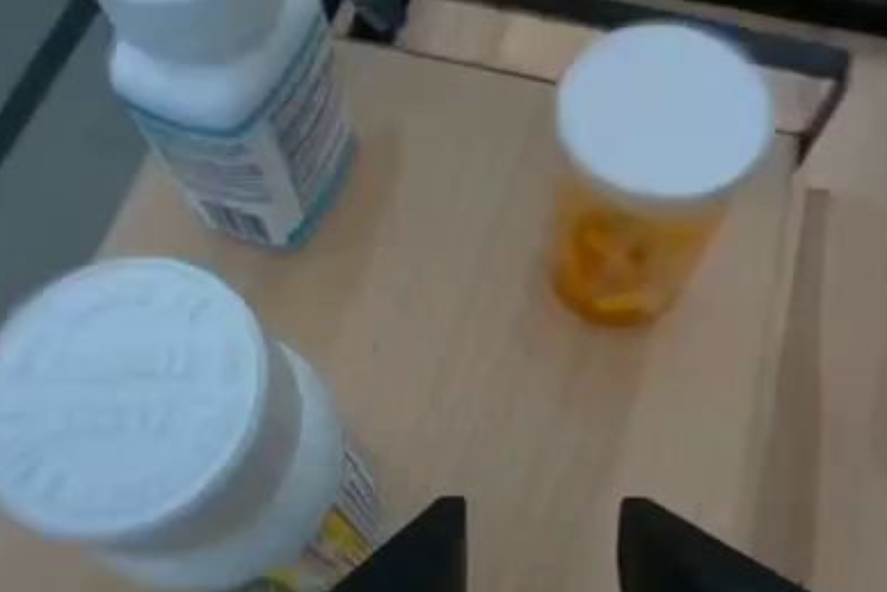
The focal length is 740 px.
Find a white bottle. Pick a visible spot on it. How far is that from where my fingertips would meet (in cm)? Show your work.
Where the fingertips would meet: pixel (555, 538), depth ≈ 11.0 cm
White bottle: pixel (220, 51), depth ≈ 15.8 cm
Forward = object depth − fingertip depth = 15.8 − 11.0 = 4.8 cm
Right of the fingertips ≈ -6.7 cm
Down from the fingertips ≈ -9.6 cm
Distance = √(forward² + right² + down²) = √(4.8² + (-6.7)² + (-9.6)²) = 12.7 cm
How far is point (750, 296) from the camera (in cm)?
21.2
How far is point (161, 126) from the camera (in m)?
0.173
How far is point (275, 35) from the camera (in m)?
0.165
